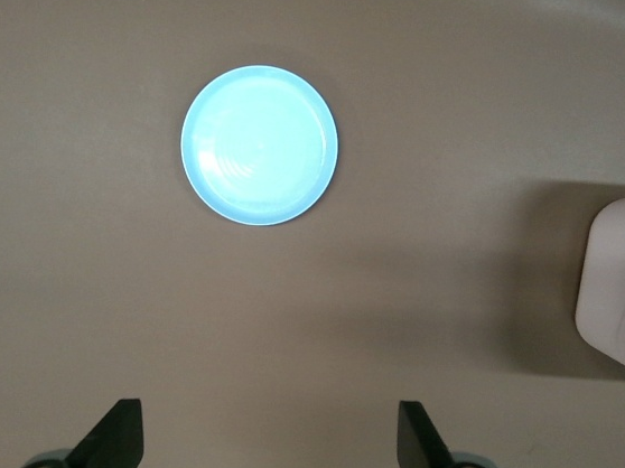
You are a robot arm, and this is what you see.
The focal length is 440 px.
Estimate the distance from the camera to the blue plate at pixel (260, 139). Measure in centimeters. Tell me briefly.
Maybe 52.6 cm.
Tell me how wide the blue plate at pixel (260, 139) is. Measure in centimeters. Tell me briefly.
18.3 cm wide.
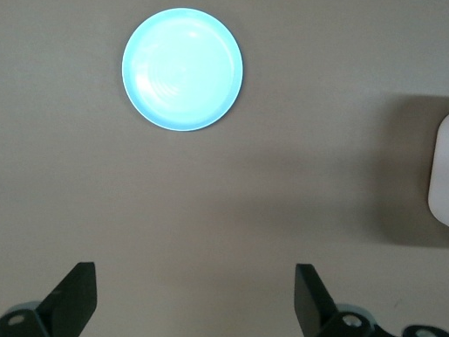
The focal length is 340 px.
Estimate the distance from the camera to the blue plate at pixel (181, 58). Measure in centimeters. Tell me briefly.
Maybe 53.1 cm.
